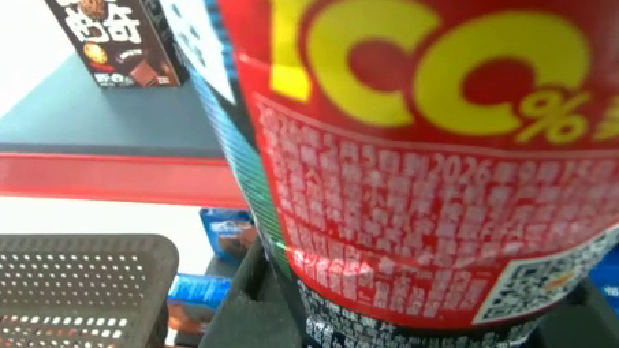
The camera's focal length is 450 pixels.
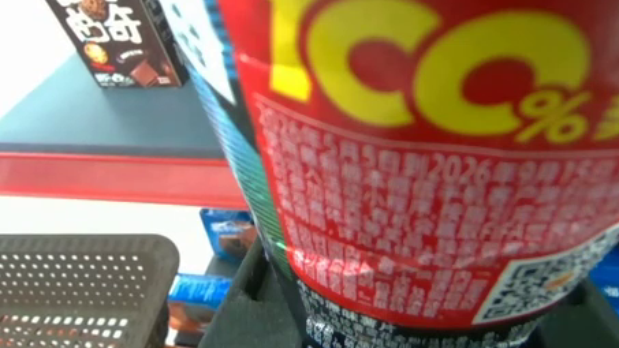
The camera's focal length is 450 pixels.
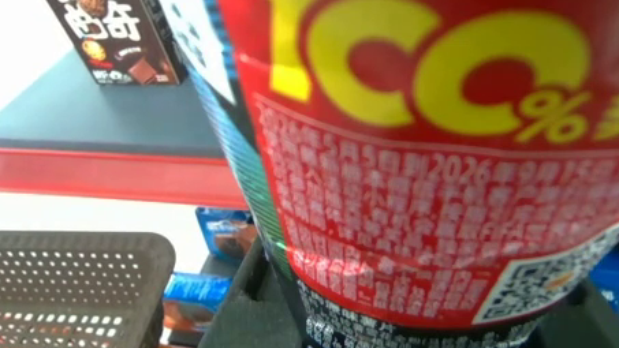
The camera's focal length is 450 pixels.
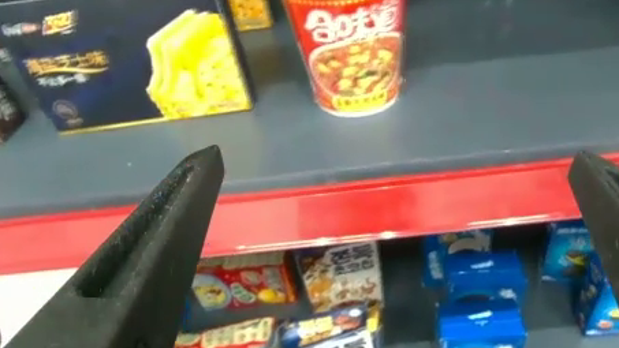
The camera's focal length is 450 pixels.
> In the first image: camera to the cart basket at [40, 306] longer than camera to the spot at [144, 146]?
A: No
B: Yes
B
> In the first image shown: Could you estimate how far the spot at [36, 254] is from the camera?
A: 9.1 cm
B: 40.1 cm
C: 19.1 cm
B
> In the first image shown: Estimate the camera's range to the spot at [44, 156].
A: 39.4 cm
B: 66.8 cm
A
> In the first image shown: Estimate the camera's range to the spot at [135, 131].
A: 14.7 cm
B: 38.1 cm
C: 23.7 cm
B
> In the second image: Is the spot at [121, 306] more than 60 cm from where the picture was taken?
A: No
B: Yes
A
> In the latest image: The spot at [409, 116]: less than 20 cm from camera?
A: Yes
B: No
B
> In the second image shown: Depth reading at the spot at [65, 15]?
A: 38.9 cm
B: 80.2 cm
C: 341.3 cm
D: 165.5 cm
A
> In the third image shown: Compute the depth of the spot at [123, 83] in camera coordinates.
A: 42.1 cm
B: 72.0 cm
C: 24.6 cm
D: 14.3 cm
A
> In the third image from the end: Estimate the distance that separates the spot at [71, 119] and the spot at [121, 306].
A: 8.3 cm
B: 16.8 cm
B
